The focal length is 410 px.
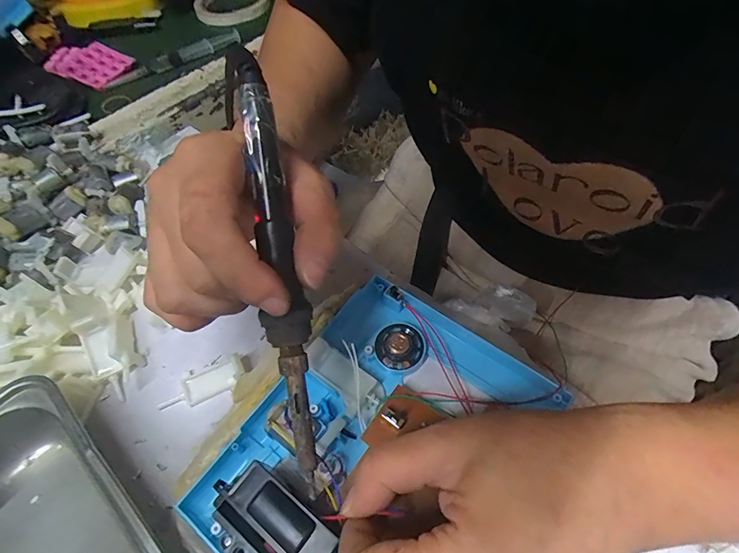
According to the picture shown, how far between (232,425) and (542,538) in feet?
0.514

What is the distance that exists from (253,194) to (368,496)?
135 mm

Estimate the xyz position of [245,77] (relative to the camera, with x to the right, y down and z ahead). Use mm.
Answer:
(-54, -87, 178)

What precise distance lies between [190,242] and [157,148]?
0.301 metres

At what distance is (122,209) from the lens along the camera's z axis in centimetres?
32.9

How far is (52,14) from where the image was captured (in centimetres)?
48.2

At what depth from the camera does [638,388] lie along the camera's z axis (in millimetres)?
314

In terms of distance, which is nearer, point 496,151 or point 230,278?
point 230,278

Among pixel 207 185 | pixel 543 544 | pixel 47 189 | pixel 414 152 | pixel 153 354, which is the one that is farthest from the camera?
pixel 414 152

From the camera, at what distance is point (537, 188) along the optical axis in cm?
22.6

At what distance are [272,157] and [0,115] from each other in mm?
394

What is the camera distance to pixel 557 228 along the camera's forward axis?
0.810 ft

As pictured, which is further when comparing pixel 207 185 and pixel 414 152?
pixel 414 152

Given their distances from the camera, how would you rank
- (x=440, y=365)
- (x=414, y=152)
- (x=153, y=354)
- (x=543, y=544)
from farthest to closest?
1. (x=414, y=152)
2. (x=153, y=354)
3. (x=440, y=365)
4. (x=543, y=544)

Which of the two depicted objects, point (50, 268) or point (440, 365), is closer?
point (440, 365)

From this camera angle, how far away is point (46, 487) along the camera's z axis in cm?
23.4

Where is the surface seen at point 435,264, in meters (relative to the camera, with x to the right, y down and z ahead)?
(0.060, -0.011, 0.370)

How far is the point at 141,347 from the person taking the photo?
284 millimetres

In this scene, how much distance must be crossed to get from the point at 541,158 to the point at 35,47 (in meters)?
0.601

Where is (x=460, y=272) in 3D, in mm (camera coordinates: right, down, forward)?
(83, -4, 371)

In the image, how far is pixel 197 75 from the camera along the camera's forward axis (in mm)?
438

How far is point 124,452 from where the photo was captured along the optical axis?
9.75 inches
